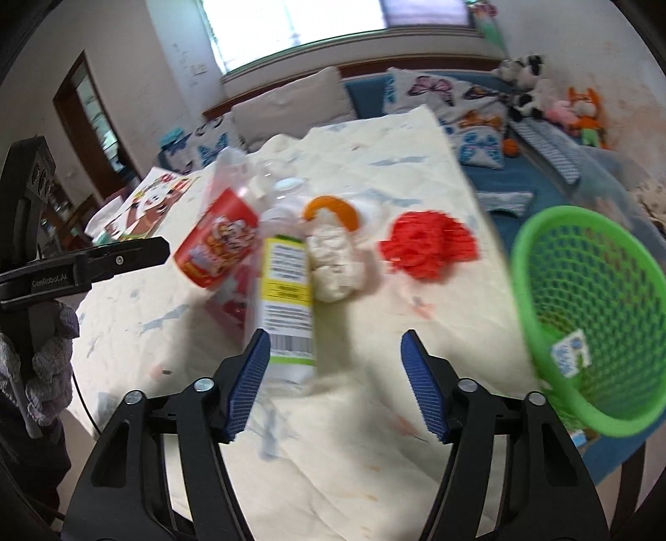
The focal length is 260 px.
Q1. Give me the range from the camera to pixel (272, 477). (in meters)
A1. Estimated at 0.132m.

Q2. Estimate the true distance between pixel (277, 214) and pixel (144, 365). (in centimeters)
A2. 23.5cm

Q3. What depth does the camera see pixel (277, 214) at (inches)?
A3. The depth is 8.9in.

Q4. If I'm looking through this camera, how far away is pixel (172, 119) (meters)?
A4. Close to 1.260m.

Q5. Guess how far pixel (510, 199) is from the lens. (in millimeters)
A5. Maybe 661mm.

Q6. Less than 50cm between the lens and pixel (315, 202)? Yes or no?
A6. Yes

